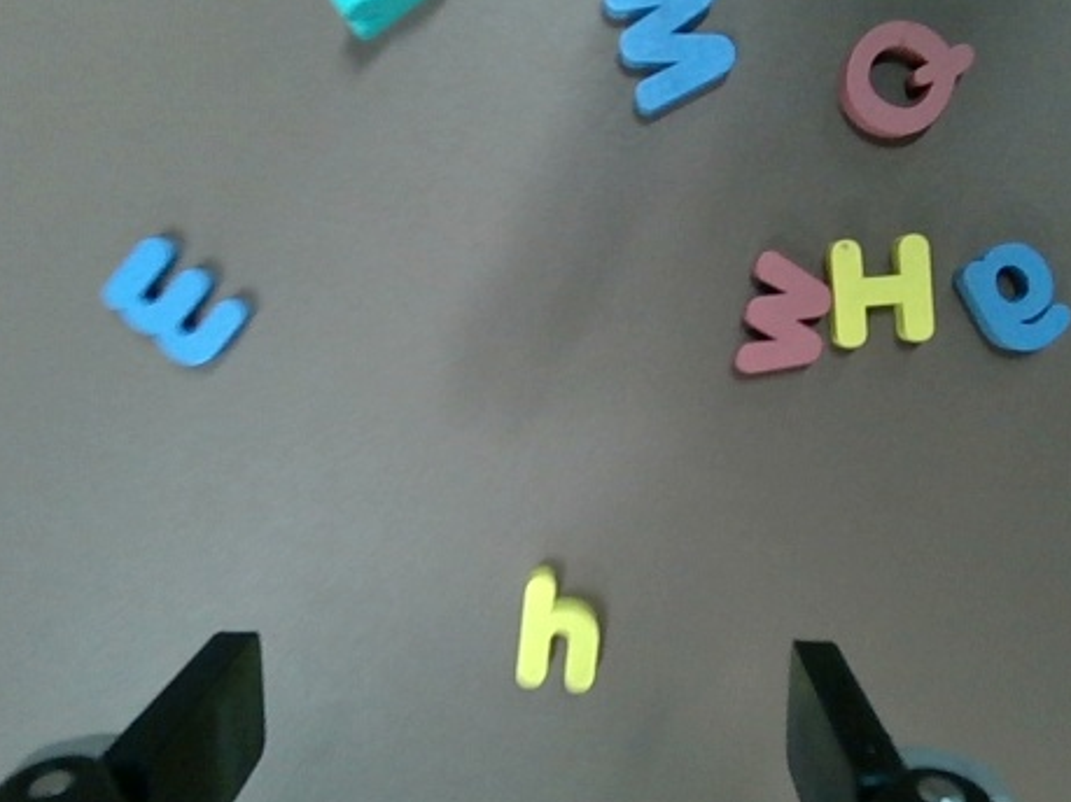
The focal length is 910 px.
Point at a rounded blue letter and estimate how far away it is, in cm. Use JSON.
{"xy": [1013, 299], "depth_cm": 27.5}
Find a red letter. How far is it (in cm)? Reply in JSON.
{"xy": [785, 318], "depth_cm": 26.6}
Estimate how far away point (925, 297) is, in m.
0.268
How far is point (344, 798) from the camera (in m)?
0.278
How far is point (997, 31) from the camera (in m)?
0.271
